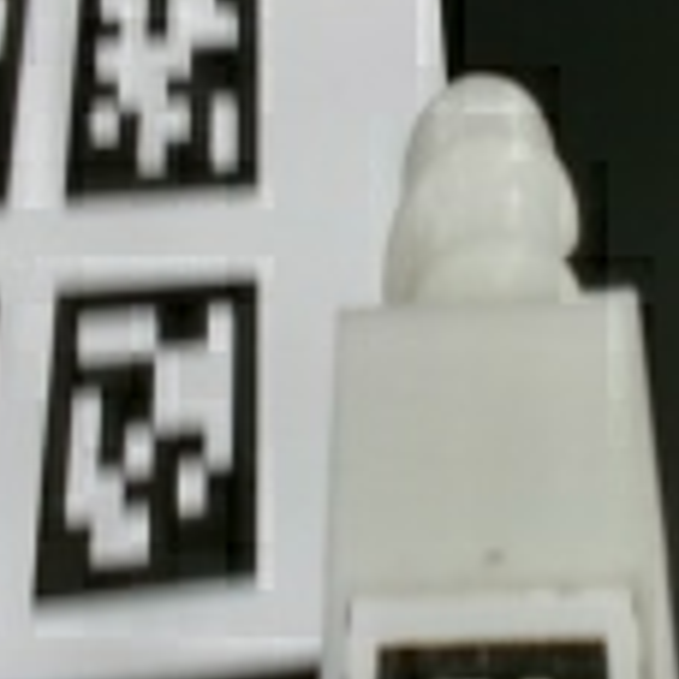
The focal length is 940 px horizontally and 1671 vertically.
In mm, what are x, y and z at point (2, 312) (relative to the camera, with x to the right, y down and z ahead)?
(-80, -3, 233)

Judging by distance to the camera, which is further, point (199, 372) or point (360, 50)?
point (360, 50)

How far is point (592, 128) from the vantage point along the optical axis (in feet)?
0.812

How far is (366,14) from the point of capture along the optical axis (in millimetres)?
261

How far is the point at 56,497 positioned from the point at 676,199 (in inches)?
6.21

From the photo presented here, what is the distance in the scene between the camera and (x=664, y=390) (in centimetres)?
22.2

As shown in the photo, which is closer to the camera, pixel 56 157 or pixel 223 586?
pixel 223 586

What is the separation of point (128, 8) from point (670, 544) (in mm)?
162

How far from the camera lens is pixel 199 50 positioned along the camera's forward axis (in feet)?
0.847

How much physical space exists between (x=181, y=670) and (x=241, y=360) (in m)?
0.045

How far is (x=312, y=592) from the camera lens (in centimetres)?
20.8

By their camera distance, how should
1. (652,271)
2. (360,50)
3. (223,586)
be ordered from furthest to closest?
(360,50) → (652,271) → (223,586)

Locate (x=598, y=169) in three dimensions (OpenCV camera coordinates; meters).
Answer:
(0.068, -0.025, 0.243)

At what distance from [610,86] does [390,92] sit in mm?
60

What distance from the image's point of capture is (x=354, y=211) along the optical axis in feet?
0.788

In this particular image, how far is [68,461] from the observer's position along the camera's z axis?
220 mm

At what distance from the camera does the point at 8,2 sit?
26.4 centimetres

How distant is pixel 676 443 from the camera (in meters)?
0.218

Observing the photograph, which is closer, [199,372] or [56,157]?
[199,372]

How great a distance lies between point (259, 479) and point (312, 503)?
0.013m

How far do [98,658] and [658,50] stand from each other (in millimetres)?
170

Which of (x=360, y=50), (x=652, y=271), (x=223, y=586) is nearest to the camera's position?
(x=223, y=586)

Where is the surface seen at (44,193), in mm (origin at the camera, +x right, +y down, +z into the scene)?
(-73, -20, 244)
